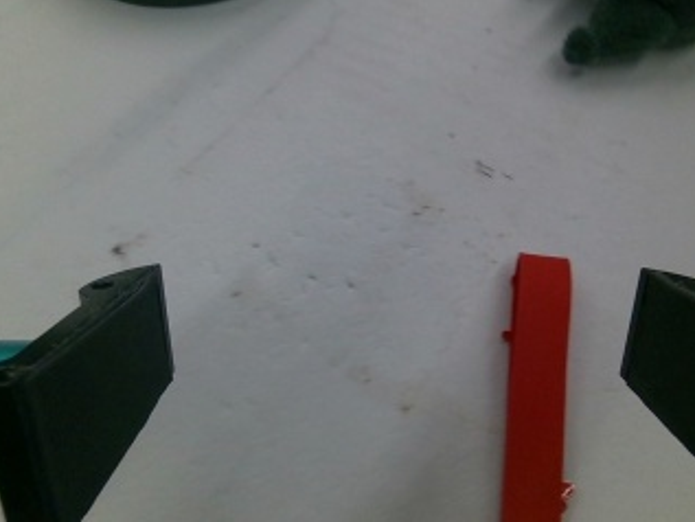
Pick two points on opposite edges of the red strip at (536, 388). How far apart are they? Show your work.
Real span ≈ 1.7 cm
Edges: (509, 388), (564, 388)
Apparent span = 564 − 509 = 55 px
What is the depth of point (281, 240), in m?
0.180
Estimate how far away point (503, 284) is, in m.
0.171
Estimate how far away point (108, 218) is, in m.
0.186
